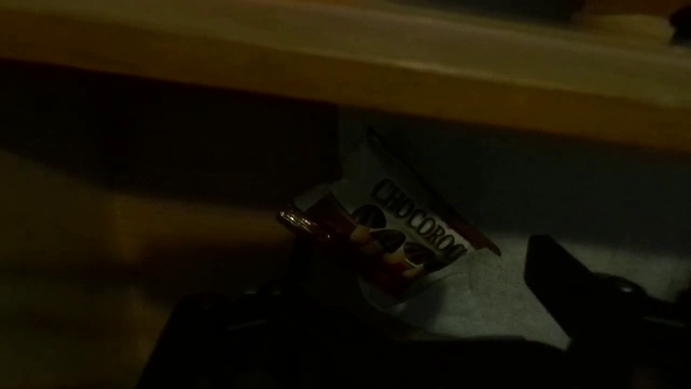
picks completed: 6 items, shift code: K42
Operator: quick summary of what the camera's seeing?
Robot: A dim view past dark gripper jaws of a red and white snack packet lying on a greyish surface, with wooden parts around it.
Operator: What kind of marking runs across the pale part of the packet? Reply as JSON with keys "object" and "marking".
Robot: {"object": "packet", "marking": "dark printed capital letters"}
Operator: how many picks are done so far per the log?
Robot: 6 items
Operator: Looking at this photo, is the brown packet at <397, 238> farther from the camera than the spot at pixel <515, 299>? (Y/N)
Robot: N
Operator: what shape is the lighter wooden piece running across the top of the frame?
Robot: long straight bar
